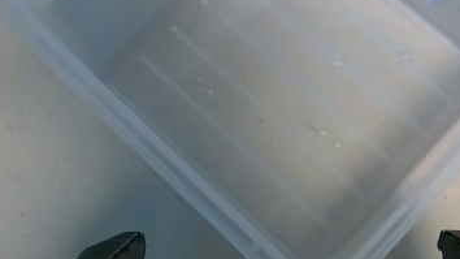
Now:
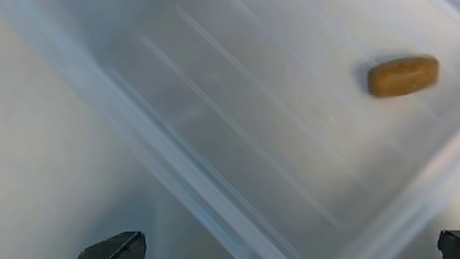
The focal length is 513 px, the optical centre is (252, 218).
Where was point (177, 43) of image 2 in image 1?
[173, 61]
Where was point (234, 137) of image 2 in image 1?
[230, 148]
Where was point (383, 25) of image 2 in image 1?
[367, 42]
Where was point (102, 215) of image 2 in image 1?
[104, 224]
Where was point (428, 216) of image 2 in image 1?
[414, 219]
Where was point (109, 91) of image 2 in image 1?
[109, 107]
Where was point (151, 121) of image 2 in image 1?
[150, 135]
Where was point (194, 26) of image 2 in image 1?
[189, 45]
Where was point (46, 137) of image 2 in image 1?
[48, 151]
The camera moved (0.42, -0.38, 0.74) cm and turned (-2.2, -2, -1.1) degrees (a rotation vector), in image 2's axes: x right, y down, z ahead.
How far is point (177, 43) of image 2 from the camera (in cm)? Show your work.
Match in image 1: (173, 61)
Lens distortion: small
Without the rotation = (173, 61) rotated by (2.2, 2, 1.1) degrees = (194, 39)
Parallax in x = 194 − 177 = 17 px
Pixels from centre = 194 − 252 = -58 px
Depth = (focal length × move right − pixels from centre × move ahead) / parallax = (513 × 0.42 − (-58) × 0.74) / 17 = (215.46 − (-42.92)) / 17 = 258.38 / 17 = 15.2 cm
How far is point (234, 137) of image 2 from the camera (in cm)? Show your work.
Match in image 1: (230, 148)
Lens distortion: small
Without the rotation = (230, 148) rotated by (2.2, 2, 1.1) degrees = (249, 128)
Parallax in x = 249 − 234 = 15 px
Pixels from centre = 249 − 252 = -3 px
Depth = (focal length × move right − pixels from centre × move ahead) / parallax = (513 × 0.42 − (-3) × 0.74) / 15 = (215.46 − (-2.22)) / 15 = 217.68 / 15 = 14.5 cm
